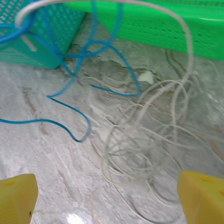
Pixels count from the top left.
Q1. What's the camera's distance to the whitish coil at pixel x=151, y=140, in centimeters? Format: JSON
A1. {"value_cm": 20.6}

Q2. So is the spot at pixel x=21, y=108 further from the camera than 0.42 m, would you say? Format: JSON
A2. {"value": false}

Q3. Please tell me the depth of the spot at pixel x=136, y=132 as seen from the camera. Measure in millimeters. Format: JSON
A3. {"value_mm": 216}

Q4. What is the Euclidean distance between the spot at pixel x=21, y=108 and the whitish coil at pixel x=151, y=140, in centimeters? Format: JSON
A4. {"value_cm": 22.9}

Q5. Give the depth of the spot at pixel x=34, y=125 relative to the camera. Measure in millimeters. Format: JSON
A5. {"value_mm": 283}

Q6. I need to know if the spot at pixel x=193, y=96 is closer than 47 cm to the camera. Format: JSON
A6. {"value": true}

